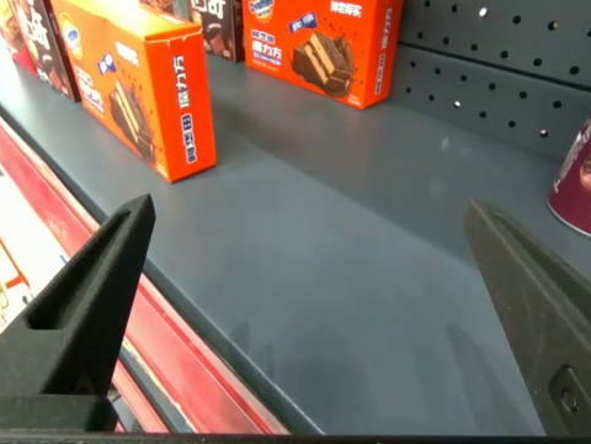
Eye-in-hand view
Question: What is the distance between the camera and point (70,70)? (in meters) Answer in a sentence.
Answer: The camera sees point (70,70) at a depth of 0.395 m.

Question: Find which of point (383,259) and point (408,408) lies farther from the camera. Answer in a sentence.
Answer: Of point (383,259) and point (408,408), the one sitting further away is point (383,259).

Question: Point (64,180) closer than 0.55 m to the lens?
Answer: yes

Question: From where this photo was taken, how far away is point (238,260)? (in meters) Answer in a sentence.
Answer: The distance from the camera to point (238,260) comes out to 0.267 m.

